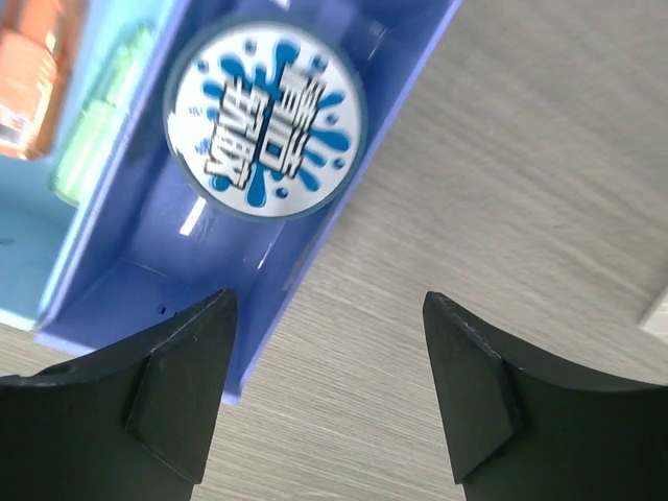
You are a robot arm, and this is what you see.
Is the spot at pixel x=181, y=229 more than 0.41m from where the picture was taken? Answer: no
